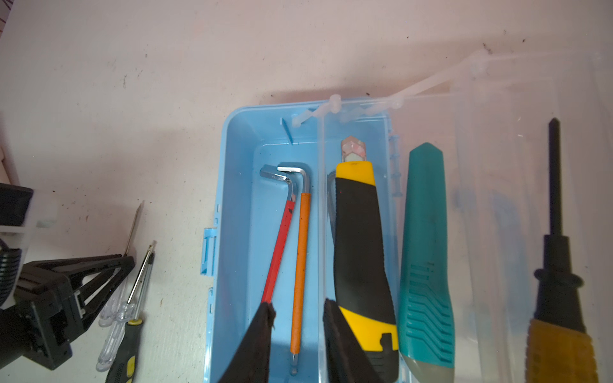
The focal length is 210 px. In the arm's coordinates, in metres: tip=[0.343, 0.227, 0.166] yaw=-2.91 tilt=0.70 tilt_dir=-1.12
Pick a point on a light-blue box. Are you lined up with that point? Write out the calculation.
Light-blue box: at (252, 248)
Going straight down, the gripper lands at: (316, 268)
Offset right in the picture ~ -0.075 m
Offset up in the picture ~ 0.022 m
Picture right, in the arm's axes = (cos(yaw), sin(yaw)) = (cos(-2.91), sin(-2.91)) = (-0.973, -0.230)
Picture up, in the arm's axes = (-sin(yaw), cos(yaw)) = (0.230, -0.973)
Move = offset right * picture right + offset up * picture up = -0.075 * (-0.973, -0.230) + 0.022 * (0.230, -0.973) = (0.078, -0.004) m
New position = tip + move = (0.343, 0.227) + (0.078, -0.004) = (0.421, 0.223) m
Distance to move = sqrt(0.078**2 + (-0.004)**2) = 0.078 m
Lined up (within 0.02 m)? 0.078 >= 0.02, so no
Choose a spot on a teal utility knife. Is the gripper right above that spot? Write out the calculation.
Teal utility knife: at (425, 248)
Going straight down, the gripper lands at: (316, 268)
Offset right in the picture ~ 0.083 m
Offset up in the picture ~ 0.024 m
Picture right, in the arm's axes = (cos(yaw), sin(yaw)) = (cos(-2.91), sin(-2.91)) = (-0.973, -0.230)
Picture up, in the arm's axes = (-sin(yaw), cos(yaw)) = (0.230, -0.973)
Move = offset right * picture right + offset up * picture up = 0.083 * (-0.973, -0.230) + 0.024 * (0.230, -0.973) = (-0.075, -0.042) m
New position = tip + move = (0.343, 0.227) + (-0.075, -0.042) = (0.268, 0.185) m
Distance to move = sqrt((-0.075)**2 + (-0.042)**2) = 0.086 m
Lined up (within 0.02 m)? 0.086 >= 0.02, so no
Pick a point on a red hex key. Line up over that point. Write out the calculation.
Red hex key: at (280, 238)
Going straight down, the gripper lands at: (316, 268)
Offset right in the picture ~ -0.039 m
Offset up in the picture ~ 0.032 m
Picture right, in the arm's axes = (cos(yaw), sin(yaw)) = (cos(-2.91), sin(-2.91)) = (-0.973, -0.230)
Picture up, in the arm's axes = (-sin(yaw), cos(yaw)) = (0.230, -0.973)
Move = offset right * picture right + offset up * picture up = -0.039 * (-0.973, -0.230) + 0.032 * (0.230, -0.973) = (0.045, -0.022) m
New position = tip + move = (0.343, 0.227) + (0.045, -0.022) = (0.388, 0.205) m
Distance to move = sqrt(0.045**2 + (-0.022)**2) = 0.050 m
Lined up before the move (within 0.02 m)? 0.050 >= 0.02, so no
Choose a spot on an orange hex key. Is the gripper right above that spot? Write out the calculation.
Orange hex key: at (300, 265)
Going straight down, the gripper lands at: (316, 268)
Offset right in the picture ~ -0.017 m
Offset up in the picture ~ 0.004 m
Picture right, in the arm's axes = (cos(yaw), sin(yaw)) = (cos(-2.91), sin(-2.91)) = (-0.973, -0.230)
Picture up, in the arm's axes = (-sin(yaw), cos(yaw)) = (0.230, -0.973)
Move = offset right * picture right + offset up * picture up = -0.017 * (-0.973, -0.230) + 0.004 * (0.230, -0.973) = (0.017, 0.000) m
New position = tip + move = (0.343, 0.227) + (0.017, 0.000) = (0.360, 0.227) m
Distance to move = sqrt(0.017**2 + 0.000**2) = 0.017 m
Lined up (within 0.02 m)? 0.017 < 0.02, so yes
